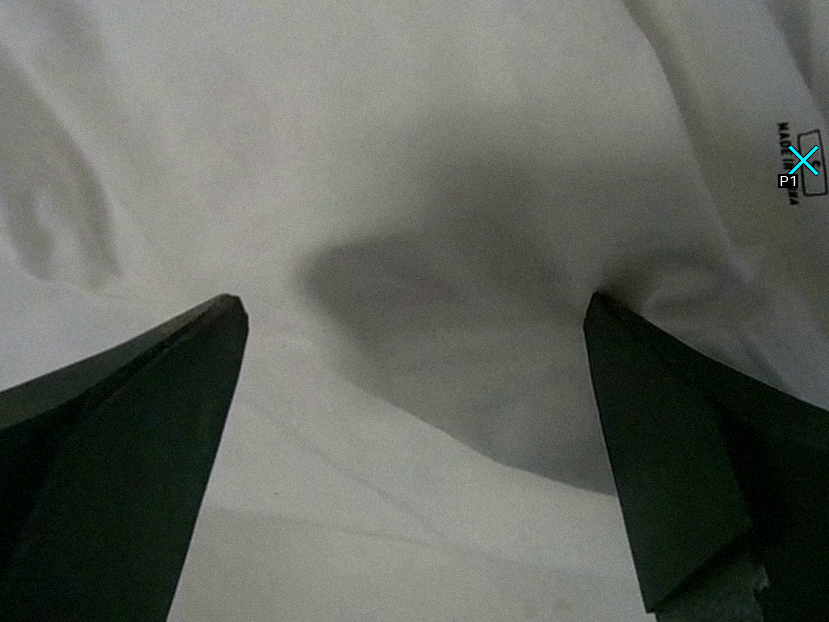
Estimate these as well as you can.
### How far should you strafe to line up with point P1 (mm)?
Right 70 millimetres

